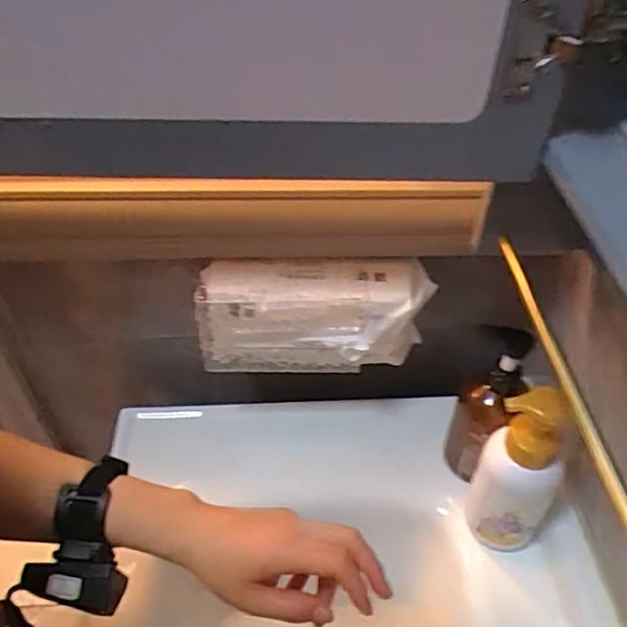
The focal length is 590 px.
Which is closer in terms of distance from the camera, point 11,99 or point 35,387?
point 11,99

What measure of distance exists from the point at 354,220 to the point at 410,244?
0.064 metres

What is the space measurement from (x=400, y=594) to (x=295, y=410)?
240mm

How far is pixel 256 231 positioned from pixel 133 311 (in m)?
0.207

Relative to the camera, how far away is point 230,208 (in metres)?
0.582

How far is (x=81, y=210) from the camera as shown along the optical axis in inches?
22.82

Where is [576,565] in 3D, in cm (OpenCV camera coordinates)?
(26.6, 25.5, 59.3)

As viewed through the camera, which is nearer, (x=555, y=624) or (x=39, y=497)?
(x=39, y=497)

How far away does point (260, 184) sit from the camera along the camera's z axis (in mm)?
563

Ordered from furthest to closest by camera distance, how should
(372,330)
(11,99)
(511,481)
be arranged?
(372,330) > (511,481) > (11,99)

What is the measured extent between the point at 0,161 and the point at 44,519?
27.1 centimetres

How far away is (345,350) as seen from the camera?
612 mm

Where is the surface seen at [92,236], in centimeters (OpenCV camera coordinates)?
(-22.8, -8.0, 60.6)

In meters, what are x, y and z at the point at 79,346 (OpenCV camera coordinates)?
(-0.298, 0.042, 0.748)

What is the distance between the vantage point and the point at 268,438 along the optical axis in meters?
0.717

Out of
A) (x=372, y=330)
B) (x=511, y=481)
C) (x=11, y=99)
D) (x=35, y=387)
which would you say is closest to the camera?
(x=11, y=99)

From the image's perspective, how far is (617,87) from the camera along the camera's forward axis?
1.352 ft

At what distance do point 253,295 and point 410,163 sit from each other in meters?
0.212

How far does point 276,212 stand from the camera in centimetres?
58.7

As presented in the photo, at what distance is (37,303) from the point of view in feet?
2.277

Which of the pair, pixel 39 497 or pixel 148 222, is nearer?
pixel 39 497

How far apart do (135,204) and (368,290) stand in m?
0.246

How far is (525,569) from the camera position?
0.613 meters
